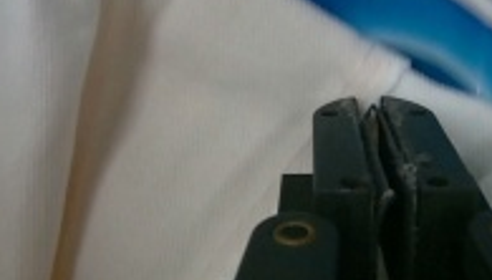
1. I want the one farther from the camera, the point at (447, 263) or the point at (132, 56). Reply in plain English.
Between the point at (447, 263) and the point at (132, 56), the object deeper in the scene is the point at (132, 56).
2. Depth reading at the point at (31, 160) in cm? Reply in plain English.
Along the camera's viewing axis, the point at (31, 160) is 10.2 cm out.
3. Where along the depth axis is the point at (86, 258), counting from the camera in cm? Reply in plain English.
The z-distance from the camera to the point at (86, 258) is 10.4 cm.
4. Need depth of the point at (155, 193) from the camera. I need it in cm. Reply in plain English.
The point at (155, 193) has a depth from the camera of 10.6 cm.
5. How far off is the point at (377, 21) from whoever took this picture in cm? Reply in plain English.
The camera is separated from the point at (377, 21) by 10.6 cm.
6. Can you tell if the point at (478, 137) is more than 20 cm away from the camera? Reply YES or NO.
NO
